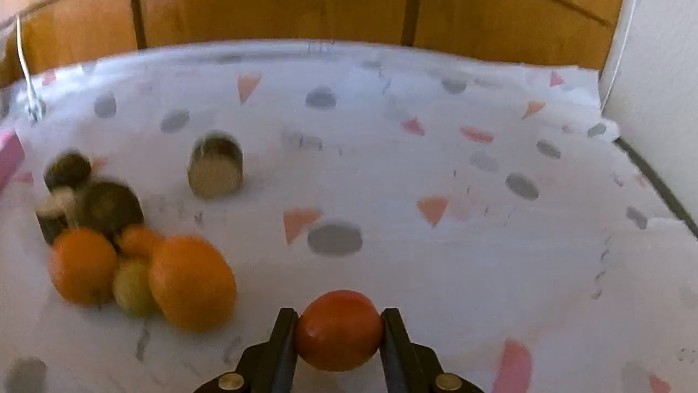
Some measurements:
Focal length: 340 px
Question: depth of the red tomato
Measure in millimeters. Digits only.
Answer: 102

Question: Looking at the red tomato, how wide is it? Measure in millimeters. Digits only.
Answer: 29

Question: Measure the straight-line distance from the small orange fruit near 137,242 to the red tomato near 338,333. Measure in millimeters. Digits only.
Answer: 118

